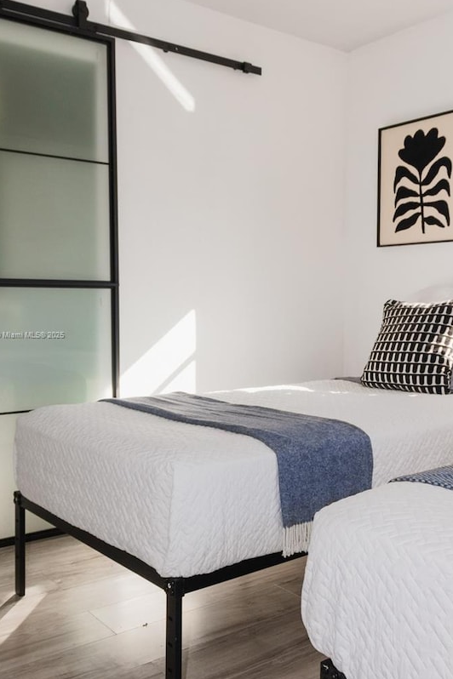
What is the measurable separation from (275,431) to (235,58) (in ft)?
8.11

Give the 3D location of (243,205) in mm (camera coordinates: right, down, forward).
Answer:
(93, -751, 3870)

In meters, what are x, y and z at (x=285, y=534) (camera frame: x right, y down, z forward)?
(0.17, 0.56, 1.98)

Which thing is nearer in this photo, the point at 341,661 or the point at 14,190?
the point at 341,661

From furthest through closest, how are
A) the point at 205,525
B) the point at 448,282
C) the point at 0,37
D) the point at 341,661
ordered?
the point at 448,282 → the point at 0,37 → the point at 205,525 → the point at 341,661

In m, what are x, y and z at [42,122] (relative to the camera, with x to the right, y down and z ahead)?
(-0.83, -0.98, 3.12)

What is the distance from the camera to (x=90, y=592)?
2576mm

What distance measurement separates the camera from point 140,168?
3.45m

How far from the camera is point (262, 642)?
2.20 metres

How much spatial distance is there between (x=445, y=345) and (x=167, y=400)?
4.03 ft

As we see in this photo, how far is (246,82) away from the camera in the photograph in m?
3.84

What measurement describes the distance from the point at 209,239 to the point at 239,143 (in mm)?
579

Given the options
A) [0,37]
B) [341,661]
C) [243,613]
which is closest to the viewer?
[341,661]

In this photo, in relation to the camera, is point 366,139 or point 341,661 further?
point 366,139

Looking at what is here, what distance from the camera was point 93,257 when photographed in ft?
10.8

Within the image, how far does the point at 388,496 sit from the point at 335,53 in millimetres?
3534

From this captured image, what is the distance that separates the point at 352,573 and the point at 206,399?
5.21 ft

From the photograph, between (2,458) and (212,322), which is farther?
(212,322)

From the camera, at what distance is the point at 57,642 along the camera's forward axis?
2.19m

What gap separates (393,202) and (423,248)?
0.34 meters

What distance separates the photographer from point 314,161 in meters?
4.19

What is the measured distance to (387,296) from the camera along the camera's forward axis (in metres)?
4.13

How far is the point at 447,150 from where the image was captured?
3.68 metres
